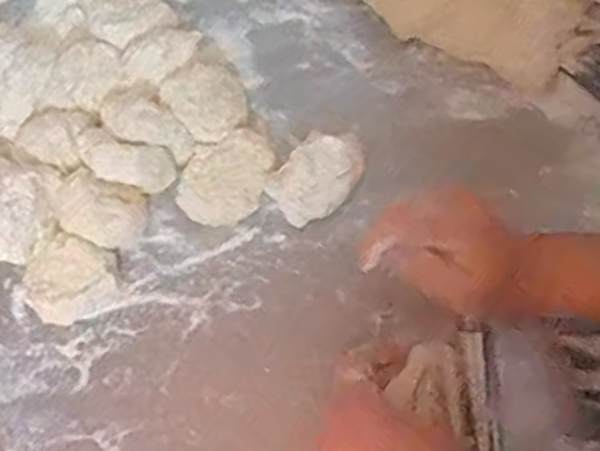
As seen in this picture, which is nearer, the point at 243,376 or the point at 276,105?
the point at 243,376

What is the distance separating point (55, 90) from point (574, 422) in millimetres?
411

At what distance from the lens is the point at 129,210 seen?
1.681ft

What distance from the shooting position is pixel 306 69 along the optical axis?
1.829 feet

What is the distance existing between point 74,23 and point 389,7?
0.781ft

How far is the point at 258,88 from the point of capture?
1.828ft

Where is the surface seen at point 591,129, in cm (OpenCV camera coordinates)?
(21.1, -7.0, 54.0)

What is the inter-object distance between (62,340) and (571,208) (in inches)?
14.20

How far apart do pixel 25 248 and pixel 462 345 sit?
0.291 meters

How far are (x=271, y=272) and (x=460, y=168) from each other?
0.152 m

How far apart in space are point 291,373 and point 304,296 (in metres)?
0.051

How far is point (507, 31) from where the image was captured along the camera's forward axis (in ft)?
1.780

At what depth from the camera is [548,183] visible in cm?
53.7

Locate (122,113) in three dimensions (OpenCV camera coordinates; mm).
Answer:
(-120, -76, 512)

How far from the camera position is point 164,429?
0.497 metres

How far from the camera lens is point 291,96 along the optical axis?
1.821 feet

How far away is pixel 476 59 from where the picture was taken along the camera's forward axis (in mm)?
545

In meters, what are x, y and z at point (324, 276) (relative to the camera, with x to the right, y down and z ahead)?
(0.017, 0.034, 0.518)

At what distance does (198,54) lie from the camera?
1.764 ft
